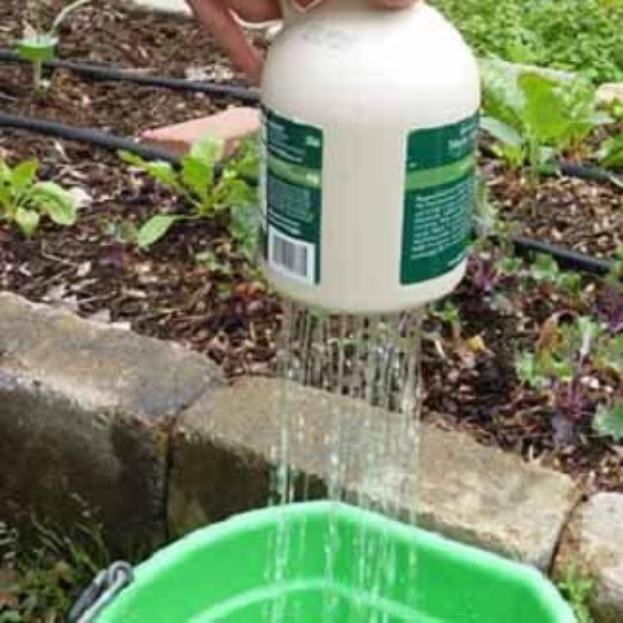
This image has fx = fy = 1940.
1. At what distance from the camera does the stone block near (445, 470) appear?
1.21 meters
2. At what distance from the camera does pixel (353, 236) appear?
1.03 meters
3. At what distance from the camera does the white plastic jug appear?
1.02 meters
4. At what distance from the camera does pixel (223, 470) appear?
1.23 meters
